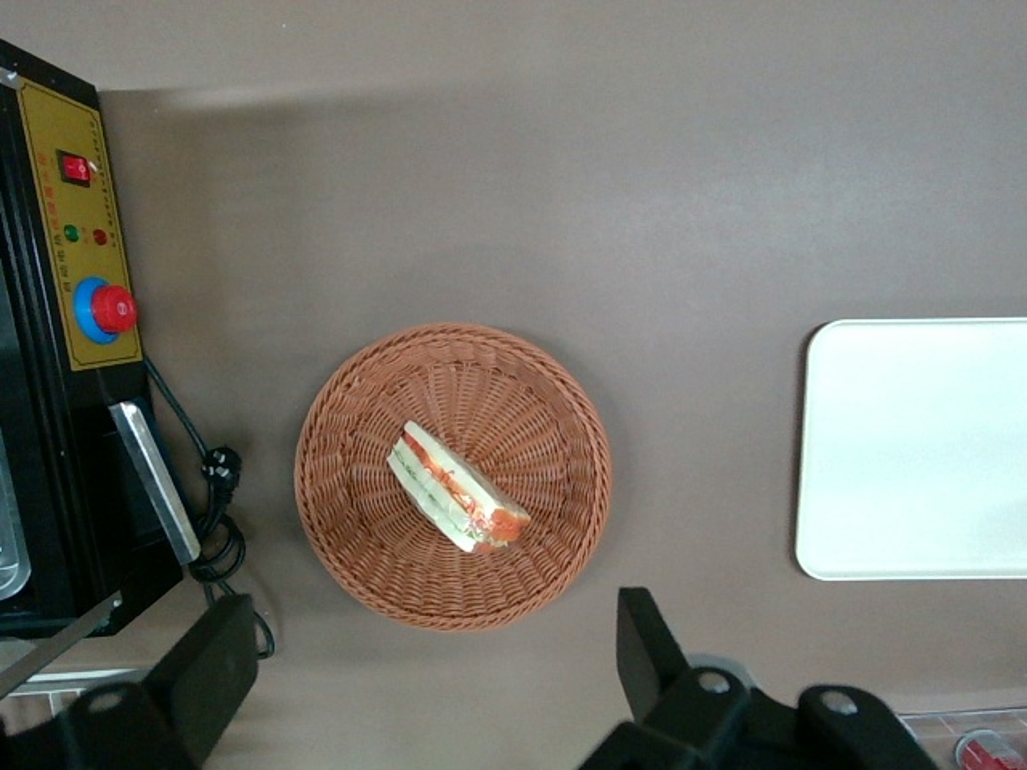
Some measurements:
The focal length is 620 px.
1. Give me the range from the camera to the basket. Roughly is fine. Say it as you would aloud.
six hundred thirteen millimetres
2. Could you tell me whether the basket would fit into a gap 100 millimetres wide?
no
